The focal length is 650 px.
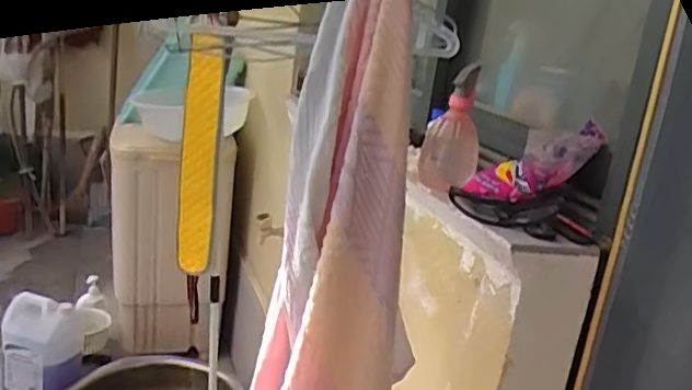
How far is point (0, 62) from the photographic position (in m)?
2.287

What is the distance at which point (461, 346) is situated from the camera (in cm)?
93.5

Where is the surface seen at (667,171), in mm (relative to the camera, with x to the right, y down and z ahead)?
(382, -28, 778)

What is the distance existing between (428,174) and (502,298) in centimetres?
26.6

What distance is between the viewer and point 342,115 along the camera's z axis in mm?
649

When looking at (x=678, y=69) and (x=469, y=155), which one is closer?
(x=678, y=69)

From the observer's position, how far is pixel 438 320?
101.0cm

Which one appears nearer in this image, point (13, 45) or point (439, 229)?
point (439, 229)

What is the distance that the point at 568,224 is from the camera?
2.867ft

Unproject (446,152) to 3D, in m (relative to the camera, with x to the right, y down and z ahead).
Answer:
(0.160, -0.067, 1.044)

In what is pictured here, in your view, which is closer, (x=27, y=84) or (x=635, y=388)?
(x=635, y=388)

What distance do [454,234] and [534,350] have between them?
20.8 cm

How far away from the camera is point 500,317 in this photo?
0.853 m

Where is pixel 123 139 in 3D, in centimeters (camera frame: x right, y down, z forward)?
(-62.3, -15.5, 182.8)

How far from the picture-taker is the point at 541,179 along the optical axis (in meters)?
0.910

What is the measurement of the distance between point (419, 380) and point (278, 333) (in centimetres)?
41.1

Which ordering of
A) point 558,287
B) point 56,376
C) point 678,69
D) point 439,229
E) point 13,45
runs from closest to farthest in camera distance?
point 678,69, point 558,287, point 439,229, point 56,376, point 13,45

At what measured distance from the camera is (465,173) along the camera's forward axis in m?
1.083

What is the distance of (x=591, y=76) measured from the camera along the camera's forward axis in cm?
166.0

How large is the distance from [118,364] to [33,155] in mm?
969

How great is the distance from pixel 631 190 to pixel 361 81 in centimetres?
37.9

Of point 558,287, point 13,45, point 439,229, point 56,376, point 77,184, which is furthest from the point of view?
point 77,184

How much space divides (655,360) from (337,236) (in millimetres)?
473
